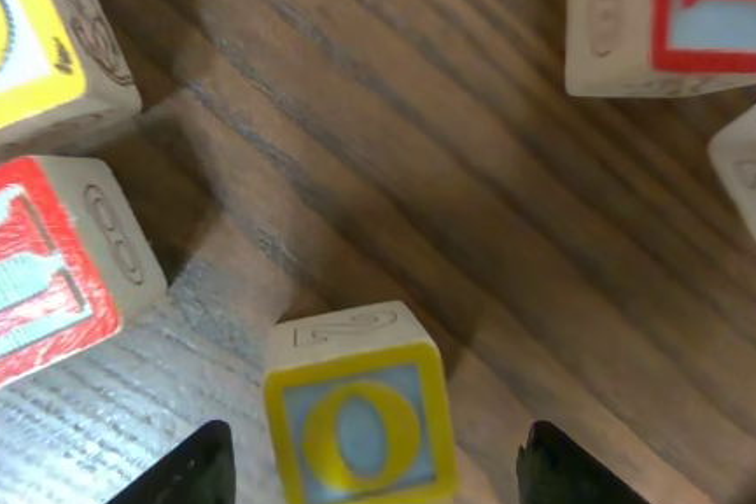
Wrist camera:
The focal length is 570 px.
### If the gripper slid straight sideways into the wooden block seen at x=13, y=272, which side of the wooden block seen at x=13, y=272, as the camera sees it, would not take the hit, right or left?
Left

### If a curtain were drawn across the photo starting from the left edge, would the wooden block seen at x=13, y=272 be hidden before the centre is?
Yes

